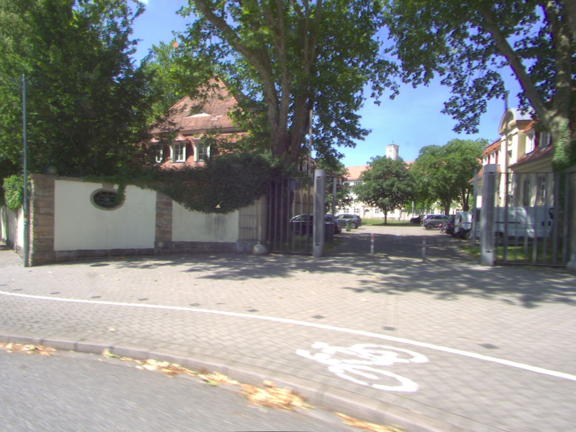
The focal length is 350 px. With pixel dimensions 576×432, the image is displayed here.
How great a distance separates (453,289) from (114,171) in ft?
40.2

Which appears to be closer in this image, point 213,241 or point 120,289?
point 120,289

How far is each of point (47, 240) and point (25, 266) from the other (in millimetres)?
974

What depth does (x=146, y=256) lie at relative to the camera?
12771 millimetres

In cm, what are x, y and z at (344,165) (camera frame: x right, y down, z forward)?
(929, -802, 5906)

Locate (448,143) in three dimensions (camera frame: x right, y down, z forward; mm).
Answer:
(25728, -11176, 58715)

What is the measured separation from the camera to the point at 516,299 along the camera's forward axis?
21.4ft

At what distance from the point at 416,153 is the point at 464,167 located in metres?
7.68

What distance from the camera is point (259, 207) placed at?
13.1 meters

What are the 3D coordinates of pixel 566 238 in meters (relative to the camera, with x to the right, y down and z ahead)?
(8.08, 0.64, 10.73)

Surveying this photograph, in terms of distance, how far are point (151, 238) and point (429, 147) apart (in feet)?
178

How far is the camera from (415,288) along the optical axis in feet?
24.6

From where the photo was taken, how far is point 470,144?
190 feet

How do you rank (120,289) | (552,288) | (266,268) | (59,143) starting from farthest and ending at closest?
(59,143)
(266,268)
(552,288)
(120,289)

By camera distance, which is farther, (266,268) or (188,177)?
(188,177)

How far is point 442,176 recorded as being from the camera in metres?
54.2

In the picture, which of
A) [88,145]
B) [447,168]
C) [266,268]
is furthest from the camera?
[447,168]

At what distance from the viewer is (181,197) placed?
13.3 m

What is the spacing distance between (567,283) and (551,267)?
2874 mm

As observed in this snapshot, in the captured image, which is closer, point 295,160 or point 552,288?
point 552,288

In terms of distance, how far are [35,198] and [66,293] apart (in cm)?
593

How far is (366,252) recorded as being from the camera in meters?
14.9

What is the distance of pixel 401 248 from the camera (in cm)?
1744
